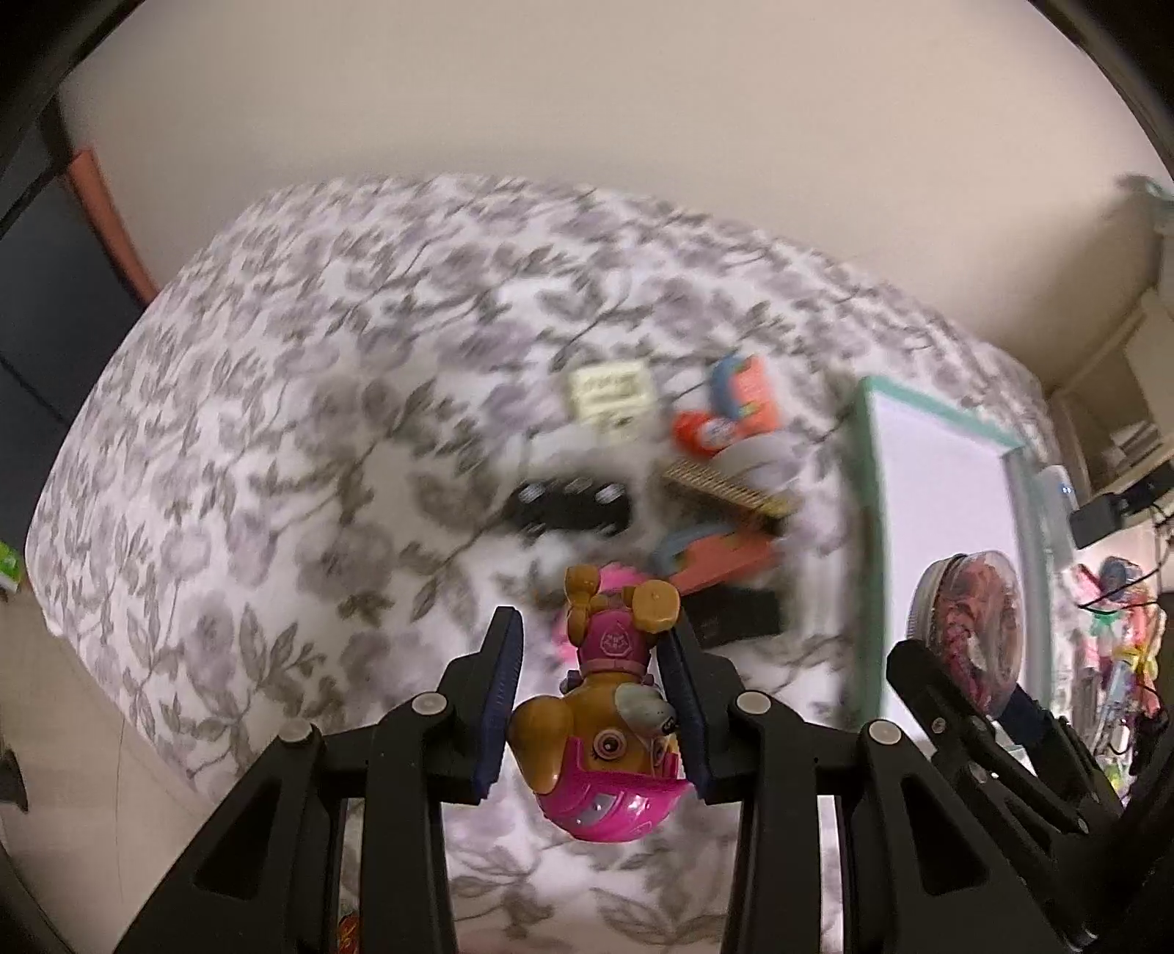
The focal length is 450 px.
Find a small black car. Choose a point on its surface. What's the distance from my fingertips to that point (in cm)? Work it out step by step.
Where the fingertips would meet: at (584, 622), depth ≈ 13.1 cm
Small black car: at (585, 505), depth ≈ 24.8 cm
Forward = object depth - fingertip depth = 24.8 - 13.1 = 11.7 cm
Right of the fingertips ≈ 0.0 cm
Down from the fingertips ≈ -3.4 cm
Distance = √(forward² + right² + down²) = √(11.7² + 0.0² + (-3.4)²) = 12.2 cm
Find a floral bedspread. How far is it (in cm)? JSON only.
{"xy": [266, 531], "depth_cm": 25.8}
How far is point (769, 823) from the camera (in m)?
0.046
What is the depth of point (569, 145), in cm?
40.2
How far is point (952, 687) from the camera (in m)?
0.096
